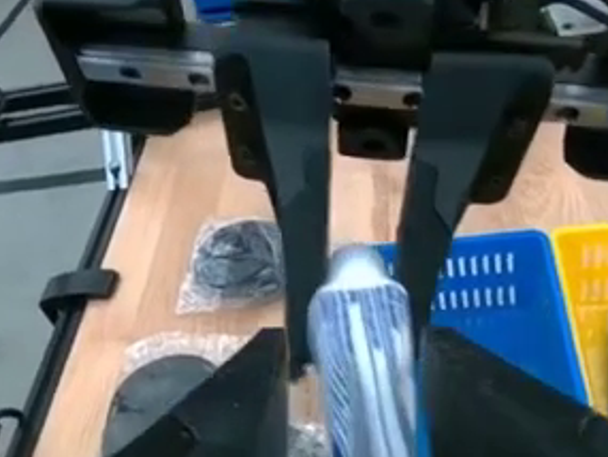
Between the point at <278, 436> and the point at <365, 107>, the one closer to the camera is the point at <278, 436>.
Measured from the camera, the closer of the point at <438, 402> and the point at <301, 86> is the point at <438, 402>.
In this photo, of the point at <594, 13> and the point at <80, 321>, the more distant one is the point at <594, 13>.
